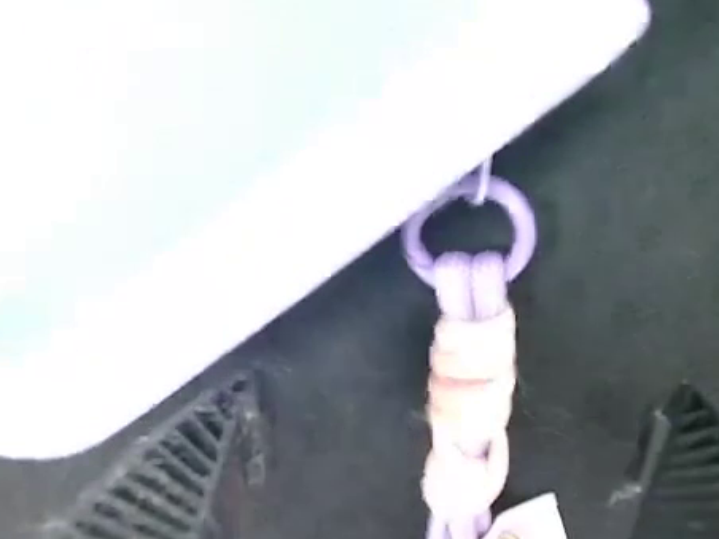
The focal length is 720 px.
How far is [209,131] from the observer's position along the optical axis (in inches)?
5.09

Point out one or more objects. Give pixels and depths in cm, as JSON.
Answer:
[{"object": "pouch", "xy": [186, 143], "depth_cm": 13.1}]

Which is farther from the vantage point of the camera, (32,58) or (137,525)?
(32,58)

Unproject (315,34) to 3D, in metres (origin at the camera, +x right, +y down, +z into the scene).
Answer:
(-0.007, -0.039, 0.121)

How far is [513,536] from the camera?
15.5 centimetres

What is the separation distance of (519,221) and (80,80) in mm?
82

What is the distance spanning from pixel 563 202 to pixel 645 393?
0.147 ft

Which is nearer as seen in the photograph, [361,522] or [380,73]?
[380,73]

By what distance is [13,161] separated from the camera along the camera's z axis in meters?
0.14

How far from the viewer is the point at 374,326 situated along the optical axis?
0.15 metres

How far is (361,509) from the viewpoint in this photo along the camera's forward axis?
167 millimetres

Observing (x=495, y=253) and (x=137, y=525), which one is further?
(x=495, y=253)

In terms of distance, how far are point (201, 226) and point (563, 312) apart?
0.236 ft

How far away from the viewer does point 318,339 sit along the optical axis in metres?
0.15

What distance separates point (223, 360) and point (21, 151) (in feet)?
0.19

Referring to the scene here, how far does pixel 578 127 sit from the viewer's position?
4.97 inches

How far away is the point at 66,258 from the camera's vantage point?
142 mm

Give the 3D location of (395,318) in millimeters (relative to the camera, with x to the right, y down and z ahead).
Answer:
(7, 10, 144)
